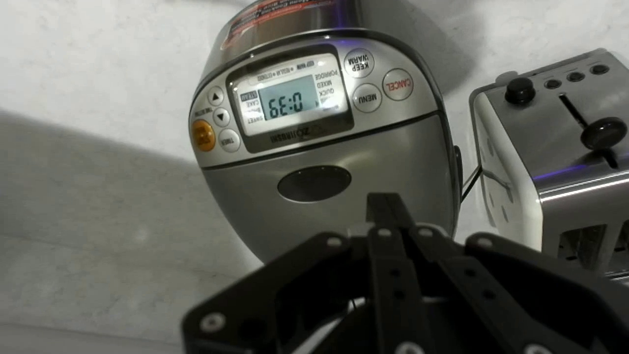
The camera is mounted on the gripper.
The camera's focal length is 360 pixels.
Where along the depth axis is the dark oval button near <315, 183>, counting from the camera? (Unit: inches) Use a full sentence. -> Seen from the camera, the dark oval button near <315, 183> lies at a depth of 11.0 in.
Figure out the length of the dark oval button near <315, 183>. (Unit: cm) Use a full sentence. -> Measured along its longest side, the dark oval button near <315, 183> is about 6.0 cm.
